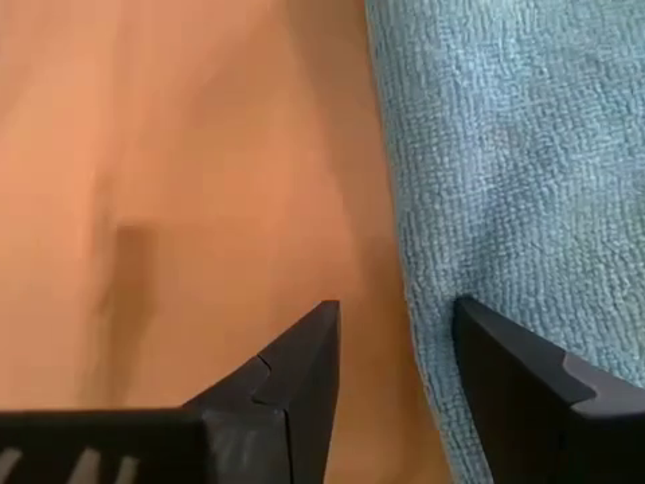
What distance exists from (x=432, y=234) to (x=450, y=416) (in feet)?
0.14

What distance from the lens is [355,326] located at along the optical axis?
11.5cm

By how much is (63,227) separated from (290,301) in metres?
0.07

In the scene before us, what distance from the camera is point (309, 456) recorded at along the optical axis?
0.07 metres

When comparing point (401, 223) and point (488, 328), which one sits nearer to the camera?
point (488, 328)

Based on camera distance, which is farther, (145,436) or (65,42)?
(65,42)

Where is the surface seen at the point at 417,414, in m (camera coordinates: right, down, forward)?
(0.024, 0.044, 0.110)

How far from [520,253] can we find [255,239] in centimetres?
7.0

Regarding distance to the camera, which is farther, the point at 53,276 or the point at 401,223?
the point at 53,276

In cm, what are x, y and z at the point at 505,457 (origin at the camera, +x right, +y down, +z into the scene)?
(3.3, 3.9, 7.5)

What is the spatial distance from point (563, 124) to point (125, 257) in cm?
12.6

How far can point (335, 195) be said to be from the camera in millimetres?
120

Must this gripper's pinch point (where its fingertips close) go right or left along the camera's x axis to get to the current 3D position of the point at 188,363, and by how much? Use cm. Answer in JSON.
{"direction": "left", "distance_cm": 5.5}

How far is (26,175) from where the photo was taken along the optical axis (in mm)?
136

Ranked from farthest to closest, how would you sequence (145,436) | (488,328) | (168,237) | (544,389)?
1. (168,237)
2. (488,328)
3. (544,389)
4. (145,436)

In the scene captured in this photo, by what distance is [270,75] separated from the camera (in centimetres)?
12.7

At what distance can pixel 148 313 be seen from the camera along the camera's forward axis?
125 mm

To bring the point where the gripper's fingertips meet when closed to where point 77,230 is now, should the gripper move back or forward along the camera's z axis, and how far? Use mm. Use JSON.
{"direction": "forward", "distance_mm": 23}

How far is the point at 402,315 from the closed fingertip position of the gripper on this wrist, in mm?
6

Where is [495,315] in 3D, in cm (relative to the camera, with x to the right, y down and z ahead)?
(3.7, 1.6, 9.1)

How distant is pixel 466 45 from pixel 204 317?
0.10 metres

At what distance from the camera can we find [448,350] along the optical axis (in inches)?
4.04

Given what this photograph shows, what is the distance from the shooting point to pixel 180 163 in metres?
0.13

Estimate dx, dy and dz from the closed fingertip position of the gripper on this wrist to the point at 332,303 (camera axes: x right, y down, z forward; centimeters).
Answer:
(-1.7, -0.5, -0.6)

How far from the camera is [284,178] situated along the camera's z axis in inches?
4.84

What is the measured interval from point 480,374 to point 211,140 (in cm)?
9.4

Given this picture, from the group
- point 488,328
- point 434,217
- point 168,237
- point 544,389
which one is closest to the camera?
point 544,389
